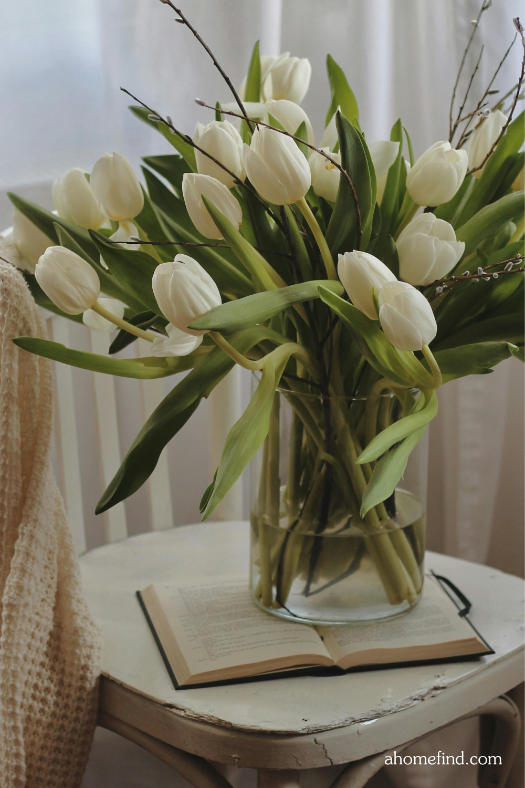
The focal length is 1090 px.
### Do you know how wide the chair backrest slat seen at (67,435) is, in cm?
2.1 cm

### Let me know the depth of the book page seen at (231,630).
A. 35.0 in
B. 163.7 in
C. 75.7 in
A

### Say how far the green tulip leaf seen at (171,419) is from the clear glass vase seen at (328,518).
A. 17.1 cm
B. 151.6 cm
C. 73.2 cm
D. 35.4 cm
A

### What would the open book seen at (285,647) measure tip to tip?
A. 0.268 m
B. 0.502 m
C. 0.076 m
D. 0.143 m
A

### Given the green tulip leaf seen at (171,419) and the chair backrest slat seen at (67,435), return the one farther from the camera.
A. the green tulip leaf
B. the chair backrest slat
B

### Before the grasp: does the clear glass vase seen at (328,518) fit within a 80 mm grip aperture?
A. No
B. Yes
A

